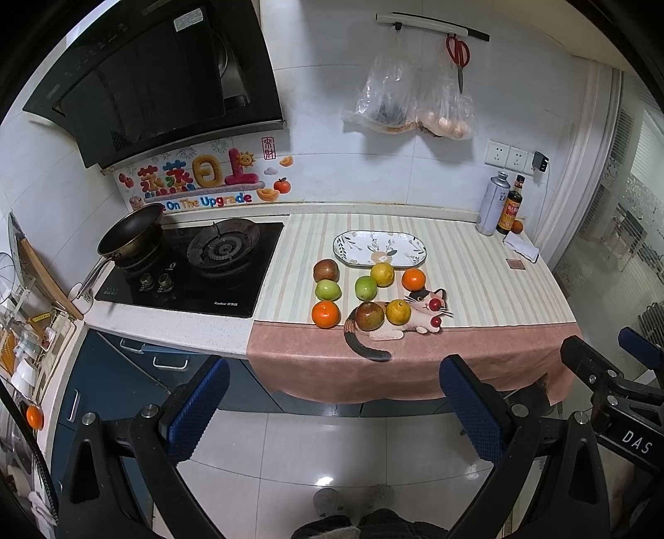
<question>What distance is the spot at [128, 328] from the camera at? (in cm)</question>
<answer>57.2</answer>
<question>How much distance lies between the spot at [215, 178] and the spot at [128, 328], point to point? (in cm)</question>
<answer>60.6</answer>
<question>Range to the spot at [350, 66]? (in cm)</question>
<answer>52.2</answer>
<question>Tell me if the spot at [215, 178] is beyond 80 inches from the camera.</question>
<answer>no</answer>
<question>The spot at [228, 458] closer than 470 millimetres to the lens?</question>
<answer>no</answer>
